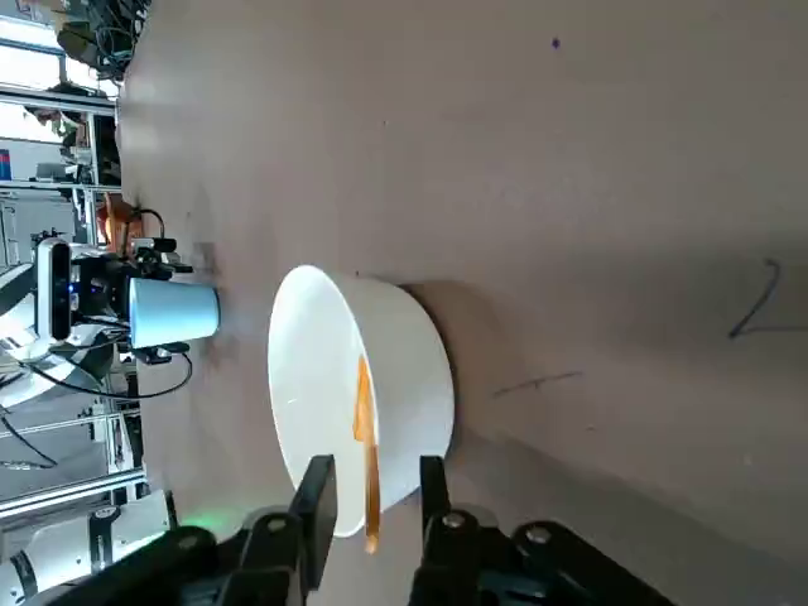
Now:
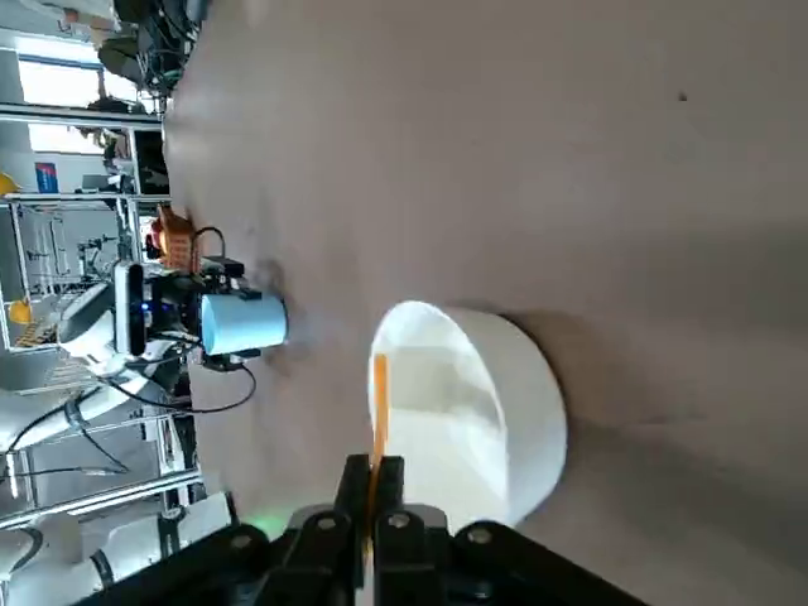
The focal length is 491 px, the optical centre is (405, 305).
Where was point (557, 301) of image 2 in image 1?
[451, 271]
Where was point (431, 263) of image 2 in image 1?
[343, 239]
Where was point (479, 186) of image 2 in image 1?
[385, 155]
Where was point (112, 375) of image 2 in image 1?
[36, 360]
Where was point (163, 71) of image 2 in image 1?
[113, 51]
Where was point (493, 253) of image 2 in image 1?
[396, 224]
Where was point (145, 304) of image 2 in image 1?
[71, 286]
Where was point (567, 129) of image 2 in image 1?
[461, 89]
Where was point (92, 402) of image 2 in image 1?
[13, 388]
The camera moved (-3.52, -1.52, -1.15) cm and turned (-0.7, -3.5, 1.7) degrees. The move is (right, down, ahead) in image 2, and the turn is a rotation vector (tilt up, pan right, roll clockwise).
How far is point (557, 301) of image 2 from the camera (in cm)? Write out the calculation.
Same point in image 1: (451, 271)
Lens distortion: small
With the camera's turn undone = (451, 271) rotated by (0.7, 3.5, -1.7) degrees = (480, 263)
Shift in x = 480 - 557 = -77 px
Pixels from centre = 480 - 405 = 75 px
Depth = (focal length · move right - pixels from centre · move ahead) / shift = (491 · (-3.52) - 75 · (-1.15)) / (-77) = (-1728.32 - (-86.25)) / (-77) = -1642.07 / (-77) = 21.3 cm
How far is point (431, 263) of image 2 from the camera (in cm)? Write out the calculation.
Same point in image 1: (343, 239)
Lens distortion: small
With the camera's turn undone = (343, 239) rotated by (0.7, 3.5, -1.7) degrees = (371, 235)
Shift in x = 371 - 431 = -60 px
Pixels from centre = 371 - 405 = -34 px
Depth = (focal length · move right - pixels from centre · move ahead) / shift = (491 · (-3.52) - (-34) · (-1.15)) / (-60) = (-1728.32 - 39.1) / (-60) = -1767.42 / (-60) = 29.5 cm
